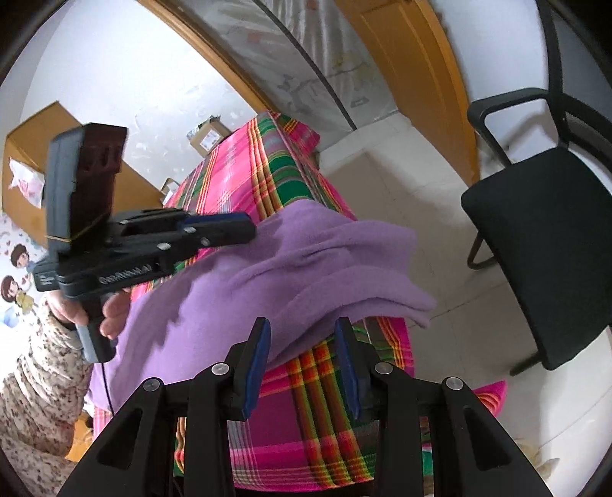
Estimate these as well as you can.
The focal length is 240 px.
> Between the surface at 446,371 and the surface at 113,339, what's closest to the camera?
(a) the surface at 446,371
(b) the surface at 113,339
(b) the surface at 113,339
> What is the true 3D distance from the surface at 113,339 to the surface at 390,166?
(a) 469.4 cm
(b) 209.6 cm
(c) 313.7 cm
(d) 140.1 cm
(d) 140.1 cm
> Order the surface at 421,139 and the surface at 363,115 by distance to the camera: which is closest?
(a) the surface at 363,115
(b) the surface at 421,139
(b) the surface at 421,139
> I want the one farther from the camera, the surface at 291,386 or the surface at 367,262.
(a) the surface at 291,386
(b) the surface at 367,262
(b) the surface at 367,262
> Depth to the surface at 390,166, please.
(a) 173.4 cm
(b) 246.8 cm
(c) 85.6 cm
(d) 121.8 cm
(d) 121.8 cm
